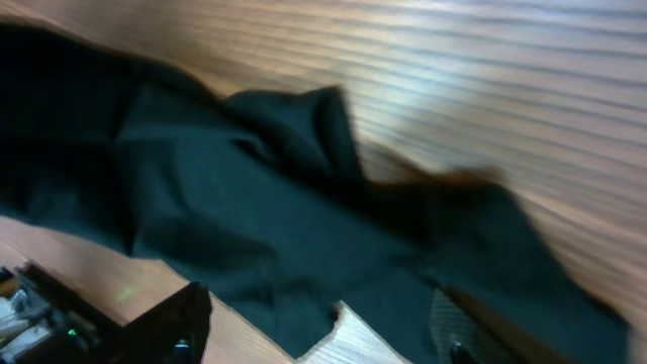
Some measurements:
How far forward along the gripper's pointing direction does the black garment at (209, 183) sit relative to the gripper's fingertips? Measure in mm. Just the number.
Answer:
145
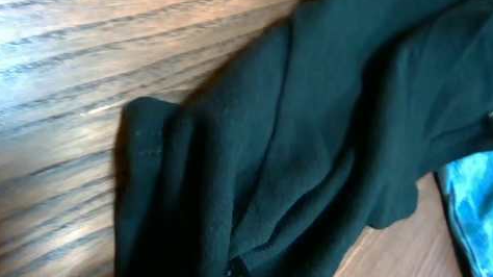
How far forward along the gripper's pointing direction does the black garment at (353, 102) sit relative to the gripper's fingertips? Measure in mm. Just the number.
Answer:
87
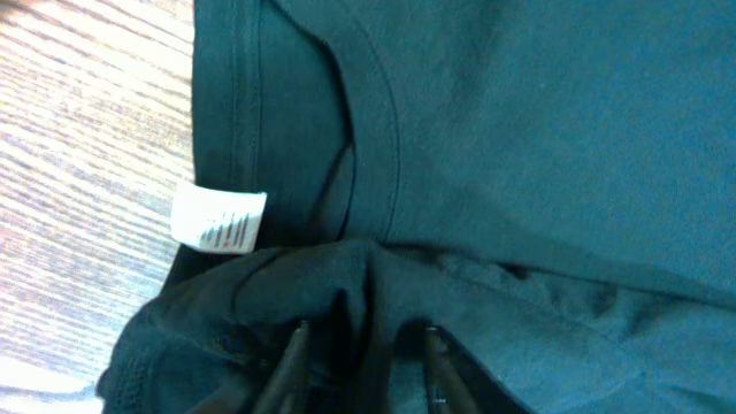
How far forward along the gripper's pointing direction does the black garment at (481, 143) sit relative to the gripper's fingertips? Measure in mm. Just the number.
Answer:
84
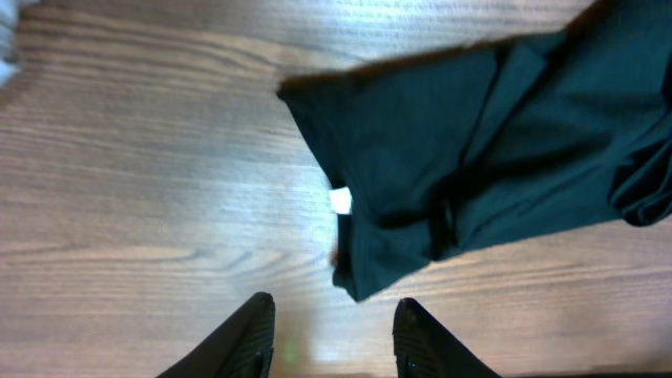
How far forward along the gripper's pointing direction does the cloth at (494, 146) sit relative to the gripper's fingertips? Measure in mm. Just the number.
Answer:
169
